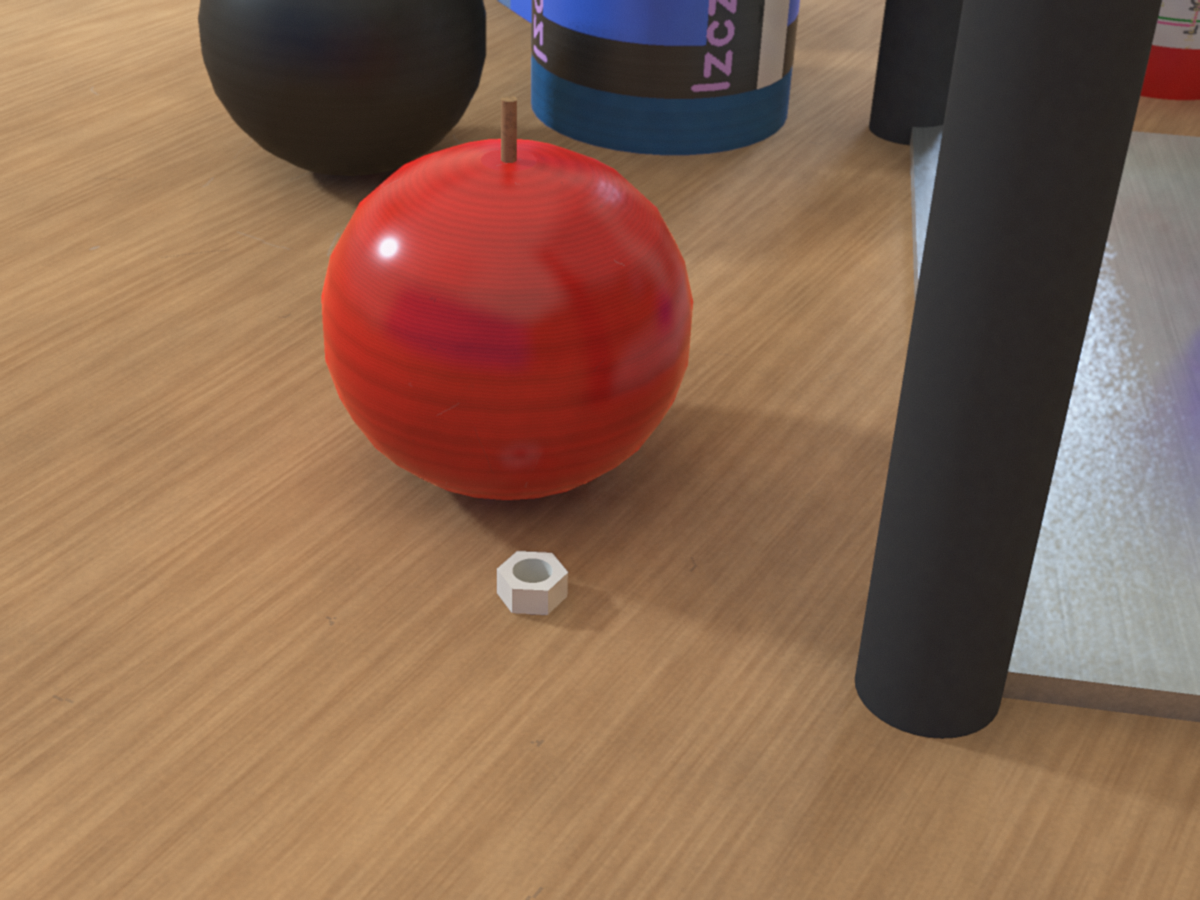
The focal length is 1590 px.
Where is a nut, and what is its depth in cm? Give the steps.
Position in the image: (532, 583)
Edge pixels: (497, 581), (567, 584)
Apparent span = √((567 − 497)² + (584 − 581)²) = 70 px
Real span ≈ 1.1 cm
Distance = focal length × real span ÷ apparent span = 1590 × 1.1 ÷ 70 = 25.0 cm
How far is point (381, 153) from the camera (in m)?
0.363
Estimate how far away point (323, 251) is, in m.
0.351
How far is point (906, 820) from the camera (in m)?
0.214
